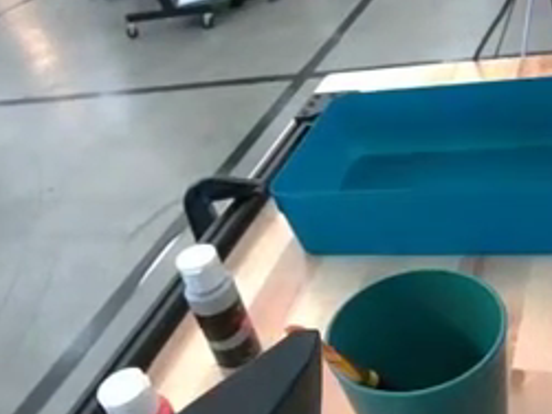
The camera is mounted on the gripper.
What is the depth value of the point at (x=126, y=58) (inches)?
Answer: 165.8
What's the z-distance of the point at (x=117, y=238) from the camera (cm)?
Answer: 255.8
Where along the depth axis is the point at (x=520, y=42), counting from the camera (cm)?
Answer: 296.8
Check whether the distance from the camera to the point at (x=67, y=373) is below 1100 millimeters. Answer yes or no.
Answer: No
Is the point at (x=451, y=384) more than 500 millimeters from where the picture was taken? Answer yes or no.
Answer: No
